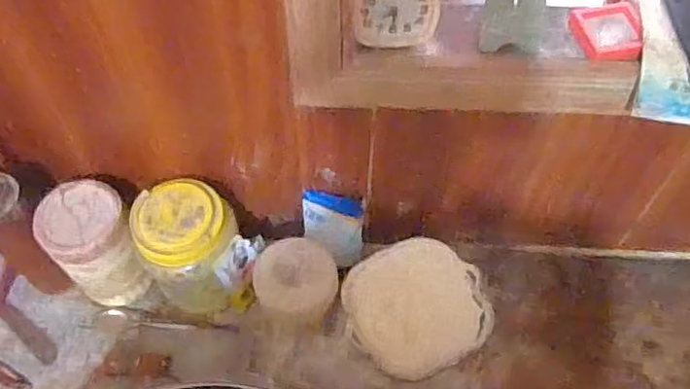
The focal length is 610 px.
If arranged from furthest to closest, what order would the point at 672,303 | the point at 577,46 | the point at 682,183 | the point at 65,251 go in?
the point at 672,303, the point at 682,183, the point at 65,251, the point at 577,46

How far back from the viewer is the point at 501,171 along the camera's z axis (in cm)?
82.6

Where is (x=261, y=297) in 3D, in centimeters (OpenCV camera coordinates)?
(-11.4, 14.0, 83.4)

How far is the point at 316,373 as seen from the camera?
849 millimetres

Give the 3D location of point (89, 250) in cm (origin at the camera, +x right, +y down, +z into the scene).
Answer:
(-32.1, 7.0, 76.7)

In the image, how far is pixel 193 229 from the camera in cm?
79.2

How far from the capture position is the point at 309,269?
0.84 m

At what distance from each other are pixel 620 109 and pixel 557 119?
103 mm

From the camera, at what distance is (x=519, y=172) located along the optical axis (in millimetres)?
822

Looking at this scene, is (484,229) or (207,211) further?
(484,229)

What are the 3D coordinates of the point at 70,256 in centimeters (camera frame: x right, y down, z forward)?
(-34.2, 7.7, 75.9)

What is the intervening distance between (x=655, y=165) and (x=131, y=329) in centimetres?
76.7

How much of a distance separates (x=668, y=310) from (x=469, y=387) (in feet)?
1.09

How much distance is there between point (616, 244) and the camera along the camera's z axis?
36.28 inches

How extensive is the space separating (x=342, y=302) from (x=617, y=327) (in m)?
0.41

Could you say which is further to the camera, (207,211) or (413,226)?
(413,226)

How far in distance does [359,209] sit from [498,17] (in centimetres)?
33.7

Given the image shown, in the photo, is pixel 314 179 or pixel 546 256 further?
pixel 546 256

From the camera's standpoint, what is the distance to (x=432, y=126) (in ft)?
2.56

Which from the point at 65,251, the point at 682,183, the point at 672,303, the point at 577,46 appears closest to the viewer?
the point at 577,46

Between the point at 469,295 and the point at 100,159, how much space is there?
552mm

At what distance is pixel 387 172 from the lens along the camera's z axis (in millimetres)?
835

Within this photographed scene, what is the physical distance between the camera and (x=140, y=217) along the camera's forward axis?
0.79 metres
